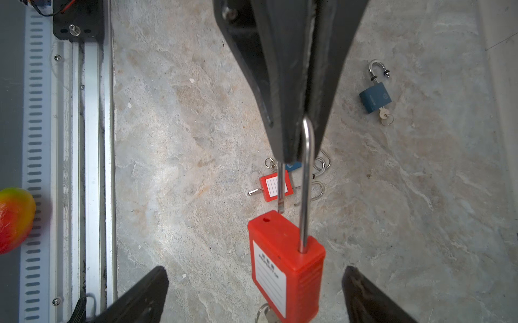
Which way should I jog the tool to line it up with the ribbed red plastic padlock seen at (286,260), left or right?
right
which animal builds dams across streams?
The beaver
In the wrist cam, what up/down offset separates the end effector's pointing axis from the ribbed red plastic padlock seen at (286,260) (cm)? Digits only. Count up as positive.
2.3
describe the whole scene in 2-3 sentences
A red padlock with a white label hangs from a black tool near the middle, with two dark fingertips at the bottom edge. Behind it, a few red and blue padlocks lie on a mottled grey surface. Metal rails and a slotted grey strip run along the left side, next to a blurry red and yellow rounded object.
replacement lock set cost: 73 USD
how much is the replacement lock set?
73 USD
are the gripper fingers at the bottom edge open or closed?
They're open, spread apart.
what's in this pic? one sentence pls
A red padlock hangs by its shackle from a dark jaw-like tool, with more padlocks lying on a grey stone-look surface behind it.
